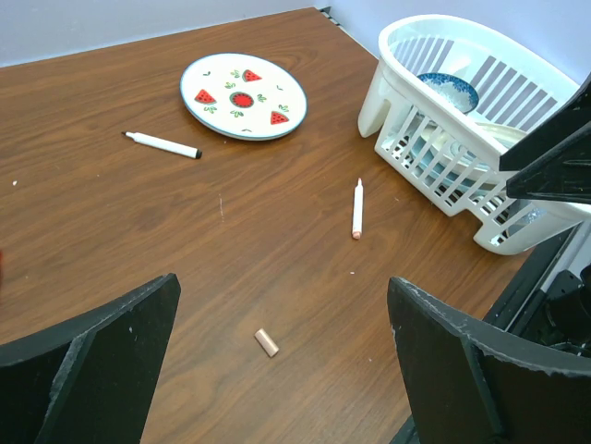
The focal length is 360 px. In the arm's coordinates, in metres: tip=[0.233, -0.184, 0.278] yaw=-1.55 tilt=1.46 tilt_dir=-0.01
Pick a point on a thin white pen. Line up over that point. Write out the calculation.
Thin white pen: at (161, 143)
Going straight down, the gripper lands at: (230, 397)
Gap right in the image ≈ -0.130 m
Gap up in the image ≈ 0.315 m
Image right, in the arm's axes = (cos(yaw), sin(yaw)) = (cos(-1.55), sin(-1.55)) = (0.021, -1.000)
Image up, in the arm's axes = (-sin(yaw), cos(yaw)) = (1.000, 0.021)
Move = gap right × image right + gap up × image up = -0.130 × (0.021, -1.000) + 0.315 × (1.000, 0.021) = (0.312, 0.137) m
Target = tip + move = (0.233, -0.184) + (0.312, 0.137) = (0.545, -0.047) m
Distance to move = √(0.312² + 0.137²) = 0.341 m
Lined up before moving (within 0.02 m)? 0.341 ≥ 0.02, so no
